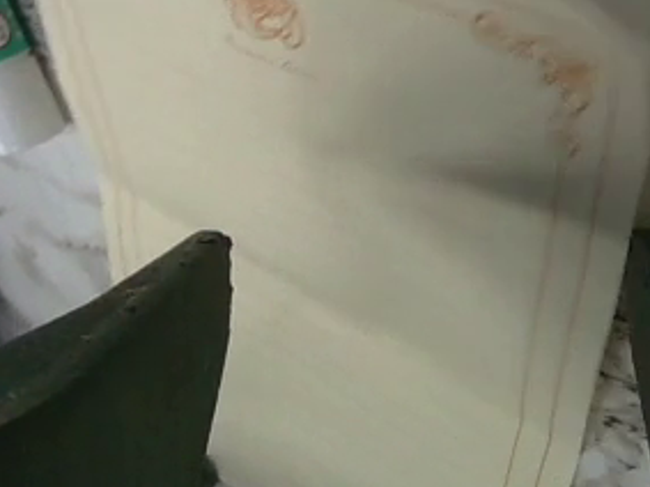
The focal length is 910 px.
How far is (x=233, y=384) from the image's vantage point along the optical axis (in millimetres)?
267

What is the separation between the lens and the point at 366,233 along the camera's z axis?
0.189 metres

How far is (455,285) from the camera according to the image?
18.1 cm

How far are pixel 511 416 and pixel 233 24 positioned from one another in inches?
3.93

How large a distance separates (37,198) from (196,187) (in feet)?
0.283

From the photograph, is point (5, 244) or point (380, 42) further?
point (5, 244)

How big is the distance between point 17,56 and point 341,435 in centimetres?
12.6

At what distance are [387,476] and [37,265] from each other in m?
0.141

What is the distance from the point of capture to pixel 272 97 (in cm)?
18.5

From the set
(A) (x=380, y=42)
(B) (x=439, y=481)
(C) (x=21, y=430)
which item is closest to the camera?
(C) (x=21, y=430)

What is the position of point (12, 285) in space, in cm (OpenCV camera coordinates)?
(-10.7, 1.3, 33.5)

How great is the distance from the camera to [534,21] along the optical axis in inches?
5.33

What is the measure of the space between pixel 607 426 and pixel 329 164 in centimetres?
7.5

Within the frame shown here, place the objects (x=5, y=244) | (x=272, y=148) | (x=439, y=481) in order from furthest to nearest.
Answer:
(x=5, y=244)
(x=439, y=481)
(x=272, y=148)

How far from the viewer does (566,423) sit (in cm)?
18.3

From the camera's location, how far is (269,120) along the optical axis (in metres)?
0.189

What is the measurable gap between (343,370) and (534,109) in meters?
0.101

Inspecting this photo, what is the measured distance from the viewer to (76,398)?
3.76 inches

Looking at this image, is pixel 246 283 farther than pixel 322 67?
Yes

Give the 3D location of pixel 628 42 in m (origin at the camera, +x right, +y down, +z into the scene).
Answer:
(0.045, -0.030, 0.128)

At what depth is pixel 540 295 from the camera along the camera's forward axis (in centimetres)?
16.7

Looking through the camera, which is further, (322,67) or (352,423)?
(352,423)

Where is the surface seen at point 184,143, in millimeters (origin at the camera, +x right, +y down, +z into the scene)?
(-32, -23, 214)
